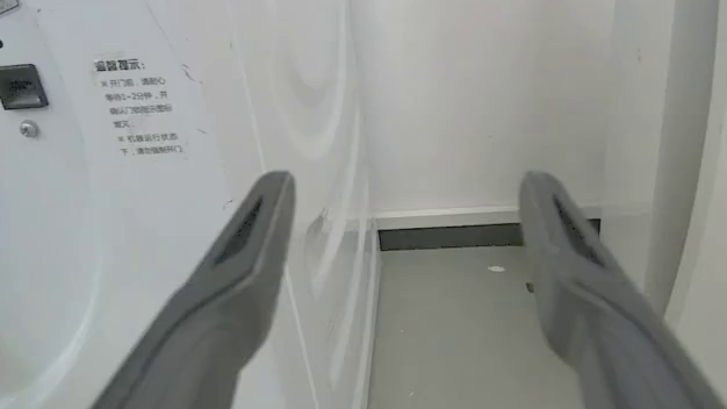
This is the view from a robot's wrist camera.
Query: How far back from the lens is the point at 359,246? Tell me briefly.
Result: Relative to the camera, the point at 359,246 sits at a depth of 692 millimetres.
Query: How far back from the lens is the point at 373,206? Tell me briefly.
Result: Relative to the camera, the point at 373,206 sits at a depth of 836 millimetres.
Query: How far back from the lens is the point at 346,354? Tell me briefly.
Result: Relative to the camera, the point at 346,354 sits at a depth of 559 millimetres.
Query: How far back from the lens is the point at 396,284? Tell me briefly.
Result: Relative to the camera, the point at 396,284 sits at a depth of 864 millimetres.
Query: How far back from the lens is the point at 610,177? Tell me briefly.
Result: Relative to the camera, the point at 610,177 sits at a depth of 617 millimetres.
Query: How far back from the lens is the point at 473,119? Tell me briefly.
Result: Relative to the camera, the point at 473,119 sits at a depth of 794 millimetres.
